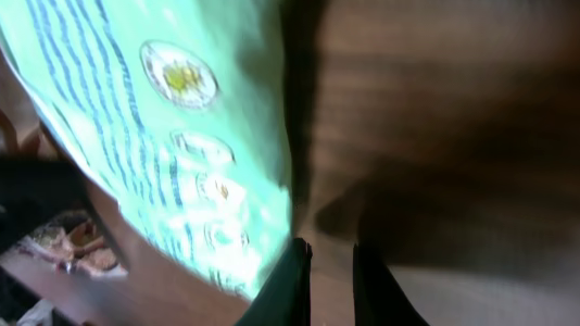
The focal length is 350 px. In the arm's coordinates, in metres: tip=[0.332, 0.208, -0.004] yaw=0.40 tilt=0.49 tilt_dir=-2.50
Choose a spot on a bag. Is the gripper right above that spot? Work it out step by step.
Bag: at (140, 33)
Where the gripper would land: (351, 244)
Error right in the picture ≈ -0.034 m
Error up in the picture ≈ 0.060 m
Picture right, in the arm's axes = (cos(yaw), sin(yaw)) = (cos(0.40), sin(0.40)) = (0.921, 0.389)
Picture up, in the arm's axes = (-sin(yaw), cos(yaw)) = (-0.389, 0.921)
Move = error right × picture right + error up × picture up = -0.034 × (0.921, 0.389) + 0.060 × (-0.389, 0.921) = (-0.055, 0.042) m
Target = tip + move = (0.332, 0.208) + (-0.055, 0.042) = (0.277, 0.250) m
Length of the move = √((-0.055)² + 0.042²) = 0.069 m
Lined up (within 0.02 m)? 0.069 ≥ 0.02, so no
